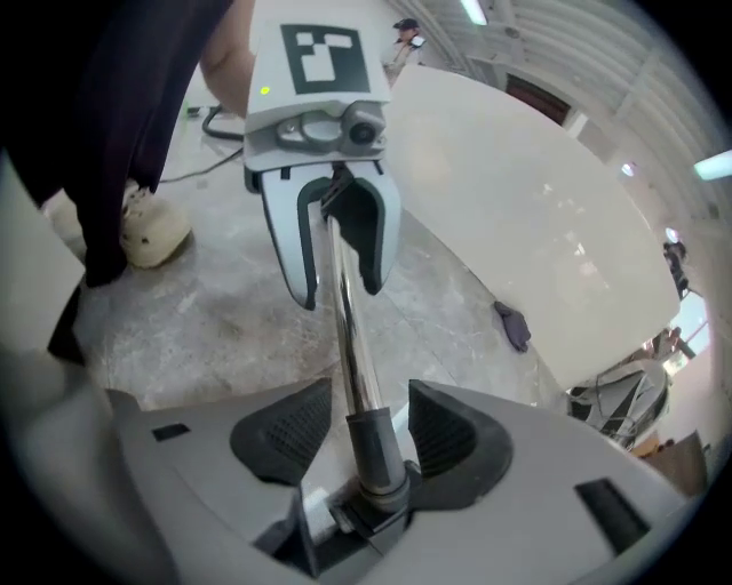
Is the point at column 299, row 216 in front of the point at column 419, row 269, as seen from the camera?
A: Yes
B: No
A
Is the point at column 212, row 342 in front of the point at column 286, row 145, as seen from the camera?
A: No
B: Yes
A
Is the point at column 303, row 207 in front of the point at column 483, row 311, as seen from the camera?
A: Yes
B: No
A
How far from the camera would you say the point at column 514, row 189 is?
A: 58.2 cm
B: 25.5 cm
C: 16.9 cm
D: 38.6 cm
D
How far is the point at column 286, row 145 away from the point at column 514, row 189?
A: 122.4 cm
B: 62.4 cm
B
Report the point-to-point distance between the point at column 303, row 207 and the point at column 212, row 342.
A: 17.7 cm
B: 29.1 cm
A
